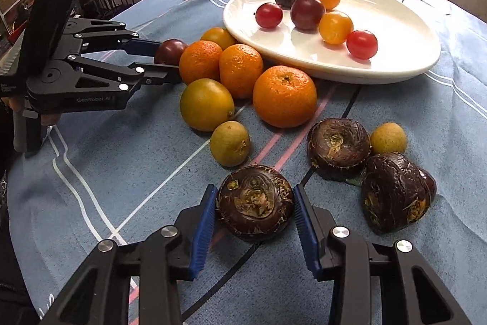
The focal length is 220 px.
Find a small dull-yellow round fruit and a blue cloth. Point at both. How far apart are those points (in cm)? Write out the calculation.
Small dull-yellow round fruit: at (229, 145), depth ≈ 13.1 cm
Blue cloth: at (104, 174), depth ≈ 14.2 cm
Gap across the image ≈ 10.7 cm
Depth gap = 14.2 - 13.1 = 1.1 cm
Straight-line distance = sqrt(gap across the image^2 + depth gap^2) = sqrt(10.7^2 + 1.1^2) = 10.8 cm
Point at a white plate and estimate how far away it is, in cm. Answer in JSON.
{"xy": [410, 48], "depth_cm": 19.4}
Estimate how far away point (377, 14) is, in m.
0.245
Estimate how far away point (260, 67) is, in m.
0.159
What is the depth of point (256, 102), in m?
0.149
